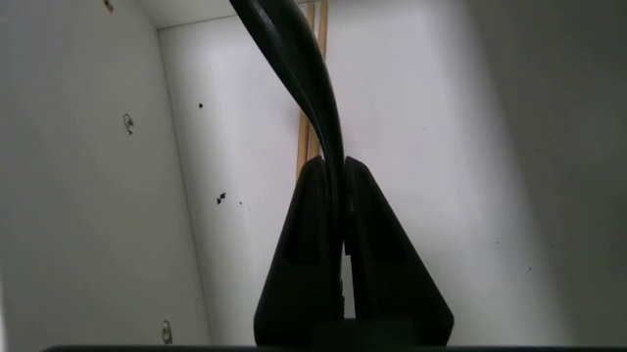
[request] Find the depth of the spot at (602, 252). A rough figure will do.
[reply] About 21 cm.
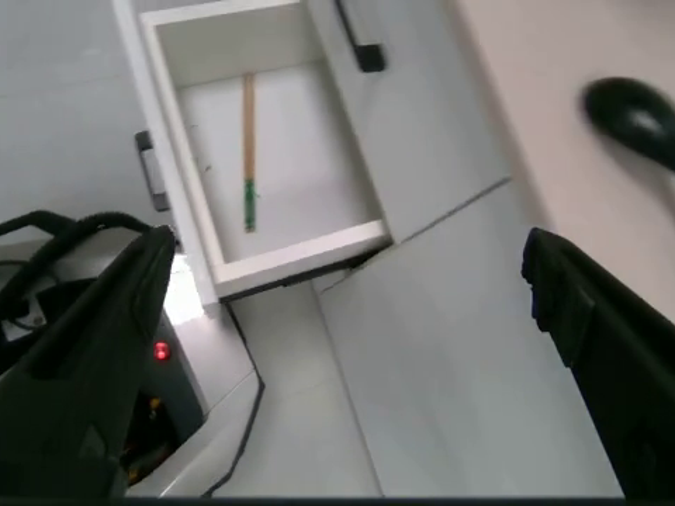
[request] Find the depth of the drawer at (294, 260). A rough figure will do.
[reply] About 49 cm.
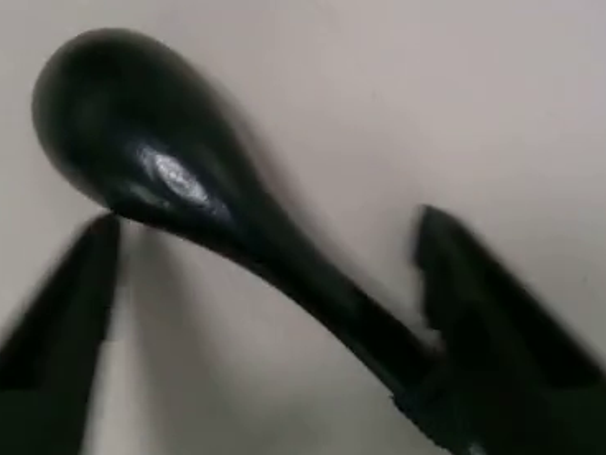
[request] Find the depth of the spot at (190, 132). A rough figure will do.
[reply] About 11 cm.
